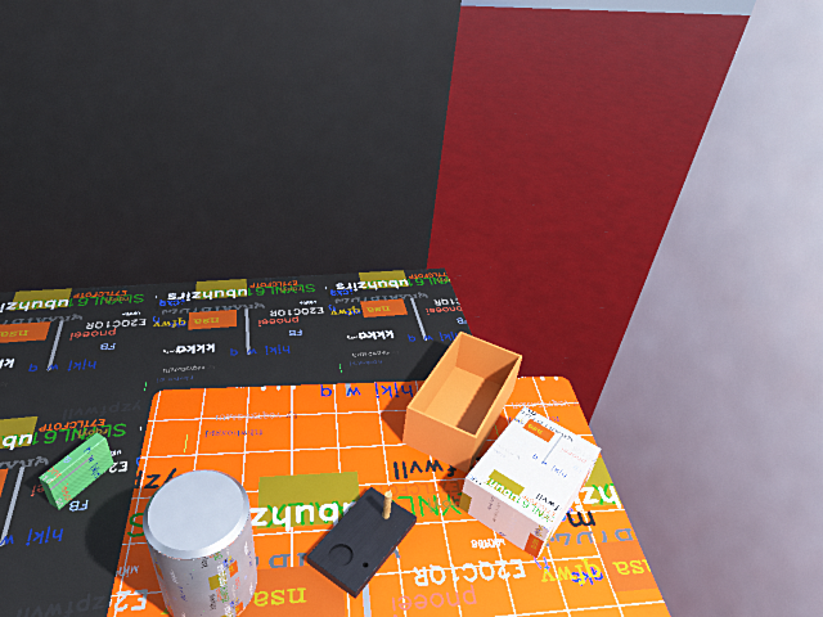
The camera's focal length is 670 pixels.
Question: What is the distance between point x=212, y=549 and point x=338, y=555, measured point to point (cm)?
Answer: about 14.4 centimetres

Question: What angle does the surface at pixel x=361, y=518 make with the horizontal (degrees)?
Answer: about 0 degrees

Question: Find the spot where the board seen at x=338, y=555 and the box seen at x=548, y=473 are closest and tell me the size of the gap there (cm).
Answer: about 4.4 centimetres

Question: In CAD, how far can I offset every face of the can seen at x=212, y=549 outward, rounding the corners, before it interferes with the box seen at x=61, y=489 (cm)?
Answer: about 12.1 centimetres

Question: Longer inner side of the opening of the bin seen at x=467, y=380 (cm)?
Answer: about 12.6 centimetres

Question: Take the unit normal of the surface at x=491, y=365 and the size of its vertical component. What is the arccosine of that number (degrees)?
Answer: about 90 degrees

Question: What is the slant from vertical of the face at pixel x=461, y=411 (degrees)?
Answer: about 90 degrees

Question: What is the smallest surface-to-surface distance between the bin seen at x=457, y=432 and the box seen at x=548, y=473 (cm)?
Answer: about 1.4 centimetres

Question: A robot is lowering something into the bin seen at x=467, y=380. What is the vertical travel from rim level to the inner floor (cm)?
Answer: about 5.1 centimetres

